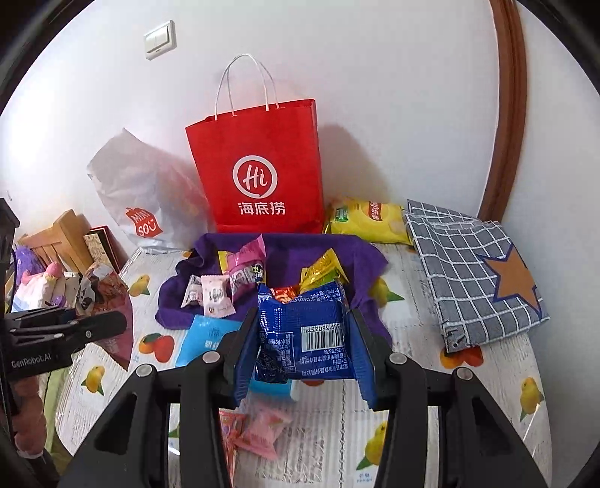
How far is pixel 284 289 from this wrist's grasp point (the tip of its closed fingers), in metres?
0.234

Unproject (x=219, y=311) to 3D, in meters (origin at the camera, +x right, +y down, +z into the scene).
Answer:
(-0.139, 0.091, 0.352)

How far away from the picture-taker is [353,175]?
50.1cm

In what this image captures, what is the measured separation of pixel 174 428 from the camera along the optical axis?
21.2cm

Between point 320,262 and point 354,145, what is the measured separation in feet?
0.919

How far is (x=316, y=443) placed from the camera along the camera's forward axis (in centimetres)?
20.9

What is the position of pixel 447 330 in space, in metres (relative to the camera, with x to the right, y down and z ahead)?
(0.205, 0.107, 0.275)

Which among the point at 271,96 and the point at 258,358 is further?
the point at 271,96

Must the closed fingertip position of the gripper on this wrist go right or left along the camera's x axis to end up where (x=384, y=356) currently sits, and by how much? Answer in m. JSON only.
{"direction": "right", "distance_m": 0.029}

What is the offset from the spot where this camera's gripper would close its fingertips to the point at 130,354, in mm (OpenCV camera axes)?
(-147, 46, 10)

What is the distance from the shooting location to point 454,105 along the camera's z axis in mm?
352

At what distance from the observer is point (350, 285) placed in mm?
368

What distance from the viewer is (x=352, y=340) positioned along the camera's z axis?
3.90 inches

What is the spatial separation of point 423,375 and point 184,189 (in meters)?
0.520

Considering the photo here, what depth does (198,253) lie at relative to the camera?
44.7 cm

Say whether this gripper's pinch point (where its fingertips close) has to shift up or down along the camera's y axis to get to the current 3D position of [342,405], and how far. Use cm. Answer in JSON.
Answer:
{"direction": "down", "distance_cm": 15.3}

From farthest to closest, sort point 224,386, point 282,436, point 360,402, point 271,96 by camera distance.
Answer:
point 271,96 > point 360,402 > point 282,436 > point 224,386

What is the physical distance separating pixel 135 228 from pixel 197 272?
218 mm

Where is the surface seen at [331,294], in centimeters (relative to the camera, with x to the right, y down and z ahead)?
(1.4, 2.0, 11.5)

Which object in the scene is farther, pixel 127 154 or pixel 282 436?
pixel 127 154

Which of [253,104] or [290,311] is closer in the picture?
[290,311]

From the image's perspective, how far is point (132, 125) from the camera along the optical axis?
0.412 m

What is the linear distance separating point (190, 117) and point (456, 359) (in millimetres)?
694

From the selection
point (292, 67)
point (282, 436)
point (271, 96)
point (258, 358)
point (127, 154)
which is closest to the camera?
point (258, 358)

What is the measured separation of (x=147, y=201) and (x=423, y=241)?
0.539 meters

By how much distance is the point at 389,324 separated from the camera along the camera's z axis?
32.4cm

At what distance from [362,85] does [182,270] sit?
508mm
